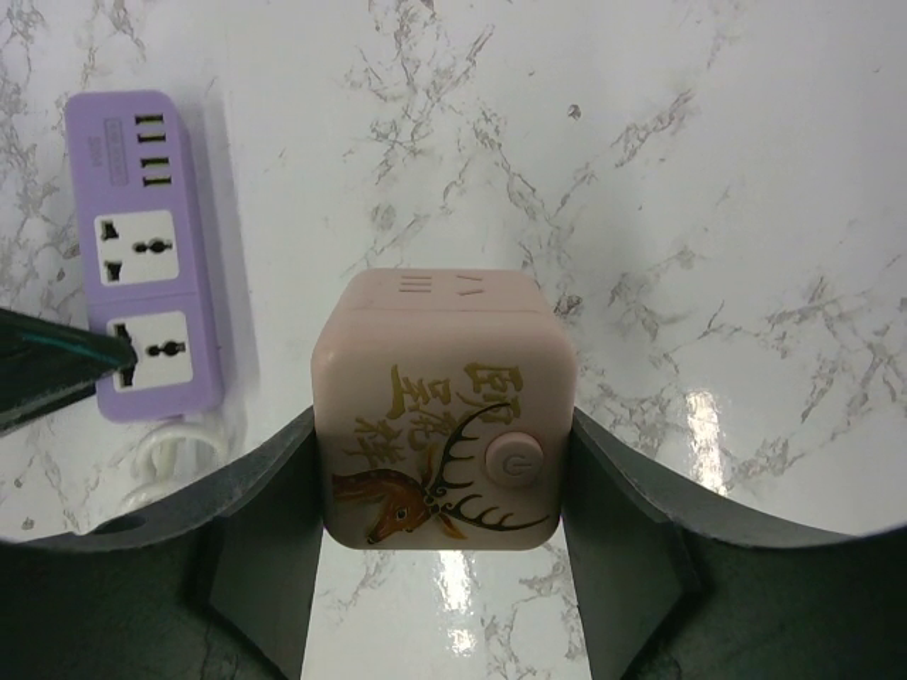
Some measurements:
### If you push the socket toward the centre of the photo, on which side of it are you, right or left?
left

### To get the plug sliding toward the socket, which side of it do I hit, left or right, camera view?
right

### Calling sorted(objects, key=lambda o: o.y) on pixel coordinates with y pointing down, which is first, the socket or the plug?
the socket

